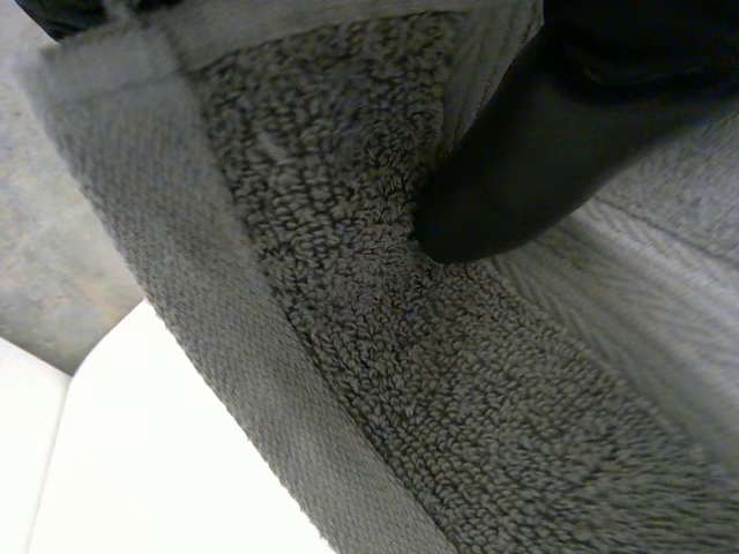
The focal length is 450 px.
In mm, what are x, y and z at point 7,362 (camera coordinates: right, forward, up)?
(-379, 469, -86)

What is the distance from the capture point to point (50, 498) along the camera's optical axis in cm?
35.8

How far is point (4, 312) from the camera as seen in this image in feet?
1.635

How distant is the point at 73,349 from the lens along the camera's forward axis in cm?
54.2

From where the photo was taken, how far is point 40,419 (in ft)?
1.431

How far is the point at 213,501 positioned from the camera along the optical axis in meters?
0.241

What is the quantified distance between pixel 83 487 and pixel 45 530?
0.120ft

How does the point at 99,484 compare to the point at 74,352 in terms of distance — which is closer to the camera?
the point at 99,484

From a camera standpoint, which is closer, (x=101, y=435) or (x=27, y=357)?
(x=101, y=435)

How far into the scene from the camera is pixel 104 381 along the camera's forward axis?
0.451 metres

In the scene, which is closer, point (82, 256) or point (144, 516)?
point (144, 516)

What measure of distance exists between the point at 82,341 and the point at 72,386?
62 mm

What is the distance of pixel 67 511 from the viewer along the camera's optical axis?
32.7 centimetres

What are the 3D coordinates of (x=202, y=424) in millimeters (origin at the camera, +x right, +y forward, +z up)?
(-109, 294, -93)

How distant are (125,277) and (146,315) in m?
0.069

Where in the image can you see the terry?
(348, 290)

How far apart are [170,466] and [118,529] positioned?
46 mm

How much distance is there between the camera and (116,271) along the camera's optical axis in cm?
53.5
